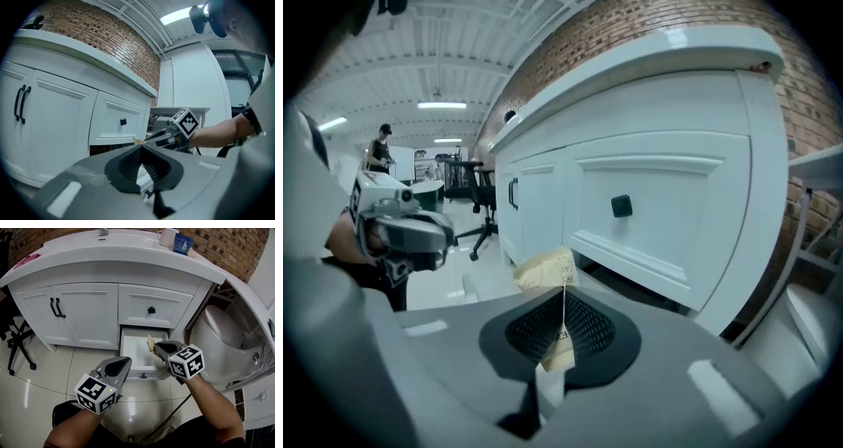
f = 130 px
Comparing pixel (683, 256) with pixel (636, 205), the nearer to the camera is pixel (683, 256).
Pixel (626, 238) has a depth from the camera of nineteen centimetres.
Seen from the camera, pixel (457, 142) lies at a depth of three hundred twenty-five centimetres.
